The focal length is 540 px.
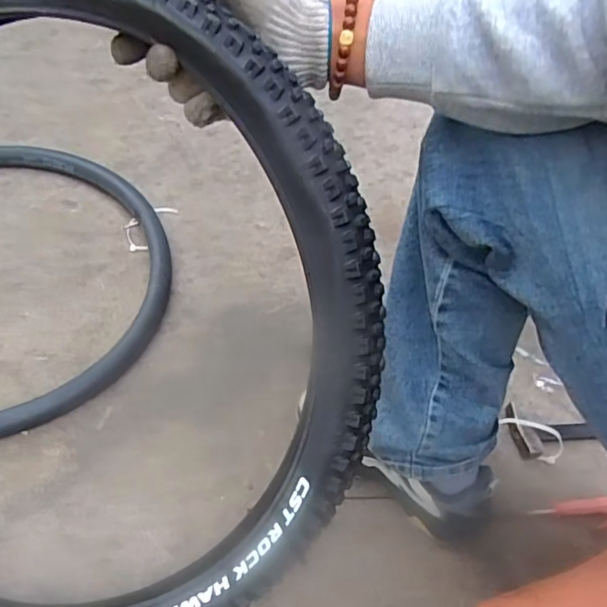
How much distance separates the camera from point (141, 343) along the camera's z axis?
2.721 feet

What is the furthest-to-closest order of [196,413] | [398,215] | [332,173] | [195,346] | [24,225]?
[398,215]
[24,225]
[195,346]
[196,413]
[332,173]

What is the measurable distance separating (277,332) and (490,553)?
44.6 centimetres

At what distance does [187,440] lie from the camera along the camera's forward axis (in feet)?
2.438

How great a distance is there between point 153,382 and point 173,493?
0.179m

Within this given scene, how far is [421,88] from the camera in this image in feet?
1.584

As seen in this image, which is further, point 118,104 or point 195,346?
point 118,104

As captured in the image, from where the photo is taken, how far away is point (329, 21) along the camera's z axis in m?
0.491

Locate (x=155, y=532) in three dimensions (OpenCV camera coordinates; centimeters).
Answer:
(-19.4, 30.0, 64.8)

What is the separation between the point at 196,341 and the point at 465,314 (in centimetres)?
43.9

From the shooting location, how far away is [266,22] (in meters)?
0.478

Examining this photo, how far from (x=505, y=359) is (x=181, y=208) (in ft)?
2.264

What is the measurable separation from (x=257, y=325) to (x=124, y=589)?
1.500ft

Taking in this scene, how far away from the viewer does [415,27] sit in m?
0.470

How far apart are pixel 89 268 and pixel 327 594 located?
66.8cm

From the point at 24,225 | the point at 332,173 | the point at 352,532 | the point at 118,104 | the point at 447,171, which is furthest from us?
the point at 118,104

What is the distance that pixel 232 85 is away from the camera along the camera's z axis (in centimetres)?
45.5

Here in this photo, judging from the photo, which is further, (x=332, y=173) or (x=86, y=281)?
(x=86, y=281)

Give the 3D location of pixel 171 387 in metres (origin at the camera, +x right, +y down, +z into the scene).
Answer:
(-0.203, 0.131, 0.792)

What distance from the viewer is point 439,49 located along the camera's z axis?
0.463 m

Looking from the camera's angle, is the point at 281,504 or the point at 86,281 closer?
the point at 281,504

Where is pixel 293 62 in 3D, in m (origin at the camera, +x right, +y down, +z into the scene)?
(-0.013, -0.193, 0.493)

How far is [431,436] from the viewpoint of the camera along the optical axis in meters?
0.631
